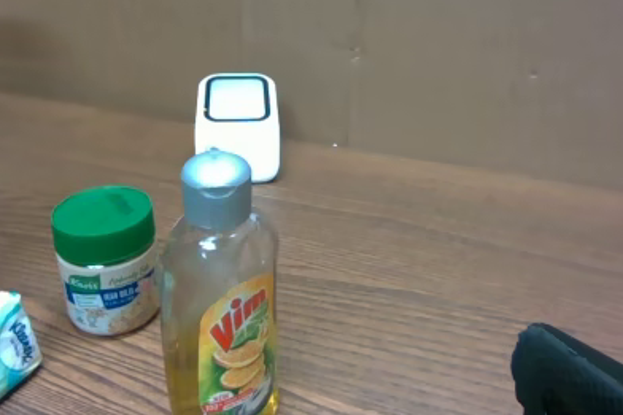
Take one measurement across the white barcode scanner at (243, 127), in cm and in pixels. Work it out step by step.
Real size ≈ 9.1 cm
Edges: (194, 127), (280, 127)
Apparent size = 280 − 194 = 86 px
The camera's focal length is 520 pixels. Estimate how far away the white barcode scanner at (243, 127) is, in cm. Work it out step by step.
Depth = focal length × real size ÷ apparent size = 520 × 9.1 ÷ 86 = 55.0 cm
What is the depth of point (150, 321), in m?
0.366
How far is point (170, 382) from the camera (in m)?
0.267
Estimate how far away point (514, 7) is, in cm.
52.1
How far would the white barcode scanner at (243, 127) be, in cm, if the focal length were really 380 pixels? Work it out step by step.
Depth = focal length × real size ÷ apparent size = 380 × 9.1 ÷ 86 = 40.2 cm
